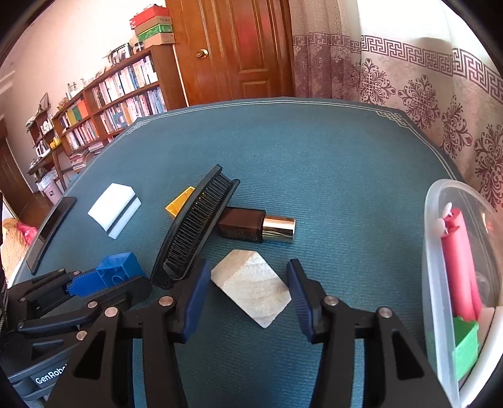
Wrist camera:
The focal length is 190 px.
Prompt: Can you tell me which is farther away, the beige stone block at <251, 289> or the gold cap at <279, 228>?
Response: gold cap

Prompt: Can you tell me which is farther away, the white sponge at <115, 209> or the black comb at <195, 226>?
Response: white sponge

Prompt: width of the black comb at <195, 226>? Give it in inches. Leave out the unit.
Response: 1.1

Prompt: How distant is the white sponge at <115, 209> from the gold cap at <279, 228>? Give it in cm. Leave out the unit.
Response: 16.8

